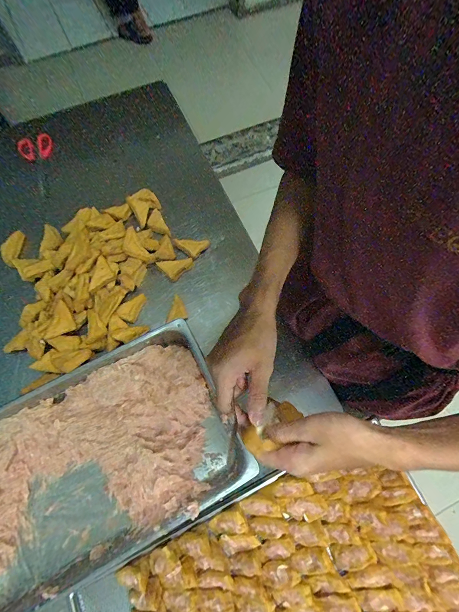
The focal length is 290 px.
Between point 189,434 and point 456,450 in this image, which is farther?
point 189,434

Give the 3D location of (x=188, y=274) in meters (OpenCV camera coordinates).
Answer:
(-0.100, -0.077, 0.699)

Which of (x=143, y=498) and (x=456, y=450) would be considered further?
(x=143, y=498)

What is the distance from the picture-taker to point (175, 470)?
0.543 m

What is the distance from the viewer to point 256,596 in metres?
0.465

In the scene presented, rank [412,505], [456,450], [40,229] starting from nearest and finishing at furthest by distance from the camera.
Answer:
[456,450]
[412,505]
[40,229]

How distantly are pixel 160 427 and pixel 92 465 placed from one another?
0.508ft

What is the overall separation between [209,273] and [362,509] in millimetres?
558

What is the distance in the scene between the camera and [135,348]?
1.978 feet

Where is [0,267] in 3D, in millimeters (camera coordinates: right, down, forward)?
(-557, -93, 703)

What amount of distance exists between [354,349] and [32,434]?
620mm

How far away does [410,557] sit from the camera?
0.476 meters

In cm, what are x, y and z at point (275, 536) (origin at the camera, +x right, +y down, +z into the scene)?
(7.9, 39.6, 49.7)

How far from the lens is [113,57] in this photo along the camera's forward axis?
0.352m

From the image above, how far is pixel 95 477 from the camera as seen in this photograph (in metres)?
0.566

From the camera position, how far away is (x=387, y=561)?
495 mm

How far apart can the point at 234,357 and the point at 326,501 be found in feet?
1.194

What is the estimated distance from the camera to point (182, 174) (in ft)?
2.744

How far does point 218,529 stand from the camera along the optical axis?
51.7cm

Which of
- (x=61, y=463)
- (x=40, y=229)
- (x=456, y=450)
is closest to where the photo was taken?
(x=456, y=450)

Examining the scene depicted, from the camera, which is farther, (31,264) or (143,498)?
(31,264)

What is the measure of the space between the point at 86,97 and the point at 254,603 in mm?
818

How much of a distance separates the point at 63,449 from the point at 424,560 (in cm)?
67.7
